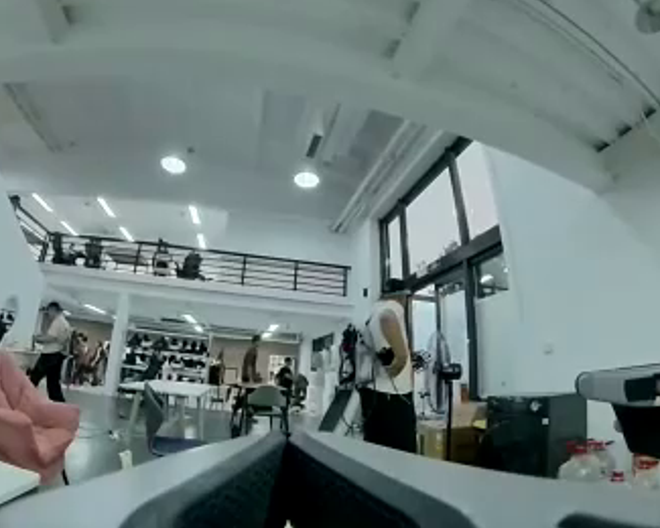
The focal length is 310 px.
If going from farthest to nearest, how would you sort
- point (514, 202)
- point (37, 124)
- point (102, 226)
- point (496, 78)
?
point (102, 226), point (37, 124), point (514, 202), point (496, 78)

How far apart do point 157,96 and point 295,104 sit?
8.754 feet

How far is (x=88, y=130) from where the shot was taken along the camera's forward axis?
207.29 inches

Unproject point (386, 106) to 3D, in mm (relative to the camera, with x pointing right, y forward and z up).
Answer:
(320, 1574, 844)

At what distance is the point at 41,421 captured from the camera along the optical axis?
114.0cm

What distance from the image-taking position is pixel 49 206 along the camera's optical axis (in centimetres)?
683.4

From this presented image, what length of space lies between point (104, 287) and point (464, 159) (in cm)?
733.9

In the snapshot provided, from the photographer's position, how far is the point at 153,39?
1142mm

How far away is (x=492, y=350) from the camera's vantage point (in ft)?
11.717

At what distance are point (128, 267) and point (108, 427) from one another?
4.625m

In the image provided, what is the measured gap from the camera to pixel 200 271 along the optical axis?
6725 millimetres

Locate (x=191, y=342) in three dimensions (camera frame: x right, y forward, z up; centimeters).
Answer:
(-308.8, 628.8, -176.8)

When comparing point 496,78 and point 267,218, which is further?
point 267,218

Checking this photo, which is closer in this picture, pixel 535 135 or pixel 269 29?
pixel 269 29

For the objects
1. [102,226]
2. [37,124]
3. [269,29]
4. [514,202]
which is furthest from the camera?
[102,226]

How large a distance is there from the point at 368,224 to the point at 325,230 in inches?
54.15

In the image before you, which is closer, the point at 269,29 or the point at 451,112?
the point at 269,29

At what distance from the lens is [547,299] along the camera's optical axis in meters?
2.606

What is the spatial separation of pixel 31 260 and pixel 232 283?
3.994 meters

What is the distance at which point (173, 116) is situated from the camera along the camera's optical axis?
5.381 metres

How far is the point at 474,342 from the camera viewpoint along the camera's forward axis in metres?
3.840

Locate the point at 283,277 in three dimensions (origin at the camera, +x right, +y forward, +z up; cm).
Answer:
(-110.7, 723.6, -31.1)

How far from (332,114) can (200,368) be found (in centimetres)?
577.2
